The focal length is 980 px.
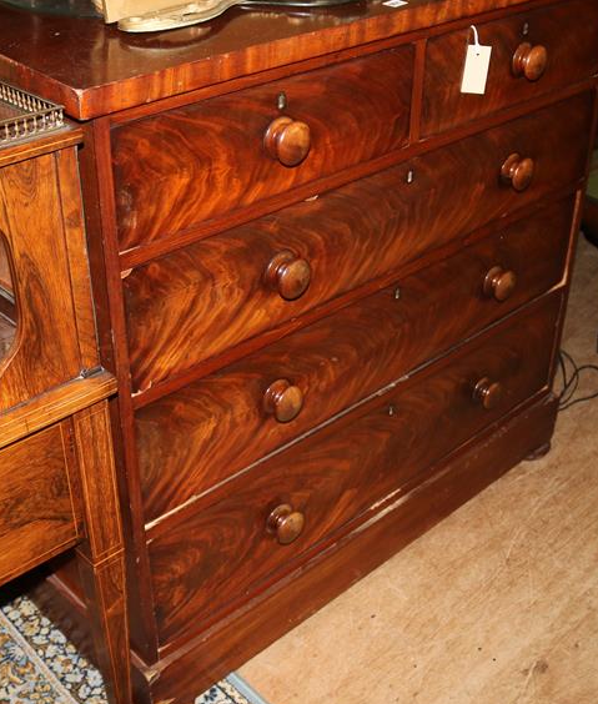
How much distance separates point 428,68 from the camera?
145 cm

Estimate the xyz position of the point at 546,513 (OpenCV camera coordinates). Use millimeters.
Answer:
(524, 343, 2080)

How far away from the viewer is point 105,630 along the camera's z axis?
4.66ft

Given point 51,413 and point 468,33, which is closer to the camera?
point 51,413

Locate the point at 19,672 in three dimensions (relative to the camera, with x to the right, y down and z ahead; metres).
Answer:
(-0.48, 0.55, 1.70)

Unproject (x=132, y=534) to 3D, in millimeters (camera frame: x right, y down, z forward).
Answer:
(-232, 256, 1381)

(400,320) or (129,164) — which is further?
(400,320)

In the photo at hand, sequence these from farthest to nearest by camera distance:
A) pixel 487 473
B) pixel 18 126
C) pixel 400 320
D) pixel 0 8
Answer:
pixel 487 473, pixel 400 320, pixel 0 8, pixel 18 126

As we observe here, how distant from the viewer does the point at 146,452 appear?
134 cm

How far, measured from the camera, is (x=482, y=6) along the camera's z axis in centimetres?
144

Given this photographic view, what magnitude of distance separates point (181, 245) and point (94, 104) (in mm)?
235

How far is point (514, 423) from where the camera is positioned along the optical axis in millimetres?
2091

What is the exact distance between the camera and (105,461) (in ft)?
4.22

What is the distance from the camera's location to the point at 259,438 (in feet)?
4.90

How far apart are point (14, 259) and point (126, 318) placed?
17 cm

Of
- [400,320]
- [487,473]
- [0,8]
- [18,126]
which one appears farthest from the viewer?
[487,473]

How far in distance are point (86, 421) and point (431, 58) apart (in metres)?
0.73

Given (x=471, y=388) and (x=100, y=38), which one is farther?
(x=471, y=388)

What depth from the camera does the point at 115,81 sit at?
1056mm

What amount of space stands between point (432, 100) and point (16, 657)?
3.85ft

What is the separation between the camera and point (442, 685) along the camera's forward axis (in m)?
1.70

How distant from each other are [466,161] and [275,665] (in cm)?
93

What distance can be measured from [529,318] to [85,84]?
119 centimetres
